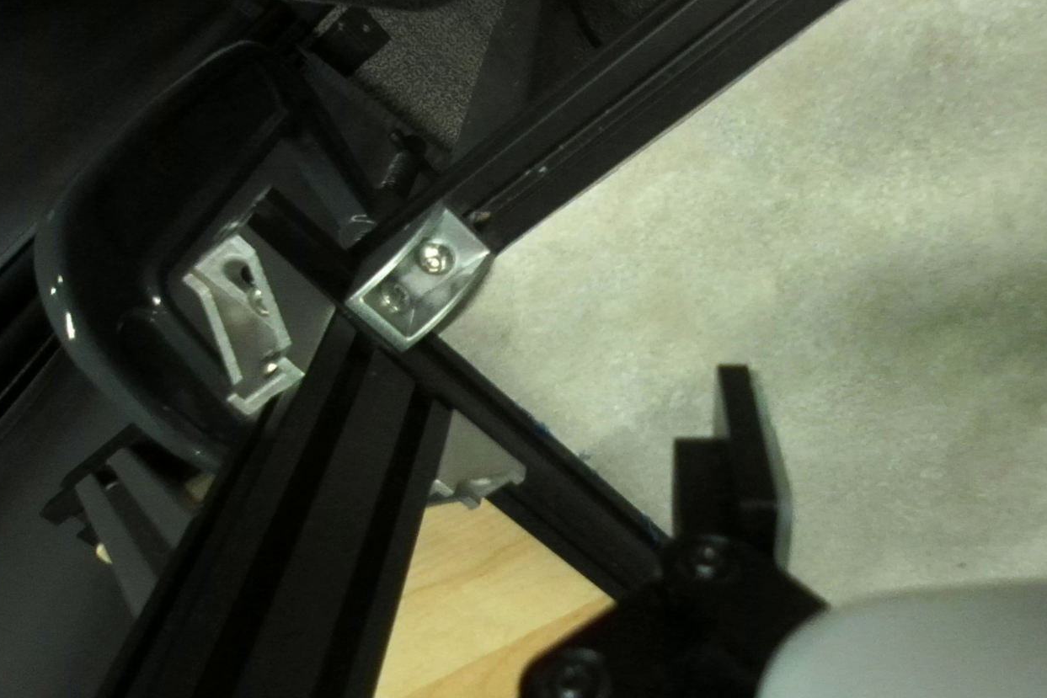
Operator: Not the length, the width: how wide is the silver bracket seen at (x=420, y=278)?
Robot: Approximately 2.3 cm
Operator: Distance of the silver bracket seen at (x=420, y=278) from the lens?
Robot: Approximately 22.6 cm
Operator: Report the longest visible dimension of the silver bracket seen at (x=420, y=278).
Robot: Approximately 3.4 cm
